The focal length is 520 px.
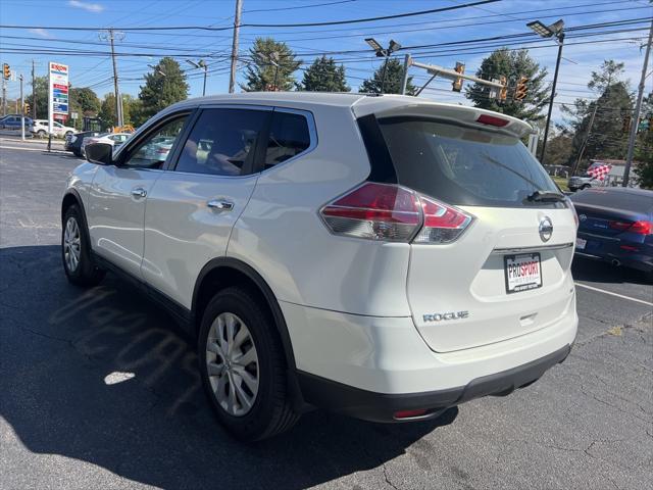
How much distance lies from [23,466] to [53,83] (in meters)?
39.7

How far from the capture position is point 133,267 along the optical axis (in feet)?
12.9

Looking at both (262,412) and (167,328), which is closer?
(262,412)

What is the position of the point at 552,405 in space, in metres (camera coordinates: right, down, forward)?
(1.56, 1.11, 3.59)

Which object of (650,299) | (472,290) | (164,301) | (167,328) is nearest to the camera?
(472,290)

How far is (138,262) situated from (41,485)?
175 cm

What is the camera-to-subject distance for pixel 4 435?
2.74 m

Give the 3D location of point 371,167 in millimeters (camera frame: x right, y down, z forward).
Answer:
(198, -336, 2266)

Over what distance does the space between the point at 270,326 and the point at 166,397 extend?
3.75ft

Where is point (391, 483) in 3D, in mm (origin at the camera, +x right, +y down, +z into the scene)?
(325, 1194, 2600)

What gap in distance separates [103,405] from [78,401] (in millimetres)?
163

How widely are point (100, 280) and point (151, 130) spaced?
1.96 m

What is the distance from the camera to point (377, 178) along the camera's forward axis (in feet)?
7.34

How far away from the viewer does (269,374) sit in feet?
8.20

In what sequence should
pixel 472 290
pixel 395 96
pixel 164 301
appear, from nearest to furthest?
pixel 472 290
pixel 395 96
pixel 164 301

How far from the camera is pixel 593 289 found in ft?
23.7

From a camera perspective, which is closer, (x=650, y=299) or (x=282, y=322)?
(x=282, y=322)

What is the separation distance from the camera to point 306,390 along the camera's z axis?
2.38 metres

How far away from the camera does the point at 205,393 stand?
304 centimetres

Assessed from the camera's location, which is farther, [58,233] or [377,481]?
[58,233]

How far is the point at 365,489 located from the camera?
8.32 ft

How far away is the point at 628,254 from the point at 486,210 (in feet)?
20.6

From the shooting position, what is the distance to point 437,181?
2.31 m
